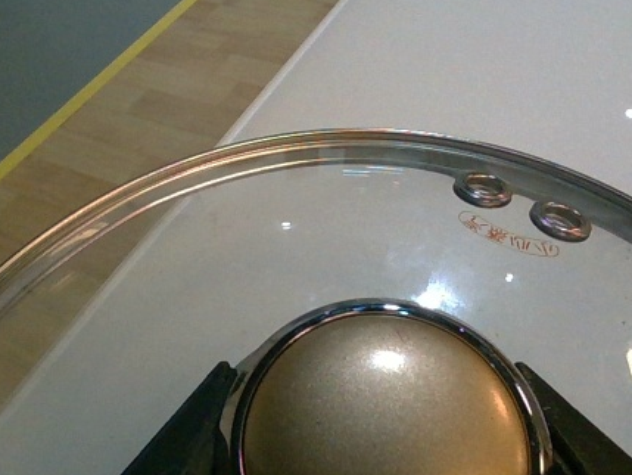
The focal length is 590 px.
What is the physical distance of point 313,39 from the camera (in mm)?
515

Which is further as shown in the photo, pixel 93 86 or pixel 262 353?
pixel 93 86

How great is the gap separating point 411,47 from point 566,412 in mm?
455

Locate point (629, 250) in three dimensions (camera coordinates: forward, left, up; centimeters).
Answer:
(16.7, -8.9, -0.4)

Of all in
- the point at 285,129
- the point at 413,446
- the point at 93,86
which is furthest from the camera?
the point at 93,86

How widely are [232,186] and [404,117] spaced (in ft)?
0.902

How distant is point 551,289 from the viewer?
165mm

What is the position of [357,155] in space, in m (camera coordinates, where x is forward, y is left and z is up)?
(0.192, -0.013, 0.026)

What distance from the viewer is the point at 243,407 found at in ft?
0.257

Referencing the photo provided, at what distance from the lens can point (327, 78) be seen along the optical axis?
47.6cm

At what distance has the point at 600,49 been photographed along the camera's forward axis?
0.481 metres

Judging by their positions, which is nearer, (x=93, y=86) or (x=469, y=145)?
(x=469, y=145)

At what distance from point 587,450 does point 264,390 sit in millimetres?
43

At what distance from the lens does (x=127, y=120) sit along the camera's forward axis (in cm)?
163.5

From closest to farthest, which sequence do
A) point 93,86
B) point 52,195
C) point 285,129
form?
point 285,129 < point 52,195 < point 93,86

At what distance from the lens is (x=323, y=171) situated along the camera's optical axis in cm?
19.1

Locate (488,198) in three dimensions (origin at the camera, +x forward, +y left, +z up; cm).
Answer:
(17.8, -5.2, 1.2)

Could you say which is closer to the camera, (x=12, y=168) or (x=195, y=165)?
(x=195, y=165)

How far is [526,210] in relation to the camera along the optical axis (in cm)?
17.5

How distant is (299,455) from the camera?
2.94 inches

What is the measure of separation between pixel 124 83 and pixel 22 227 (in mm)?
585

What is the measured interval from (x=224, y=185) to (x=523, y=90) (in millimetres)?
336

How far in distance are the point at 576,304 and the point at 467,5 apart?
0.445 meters
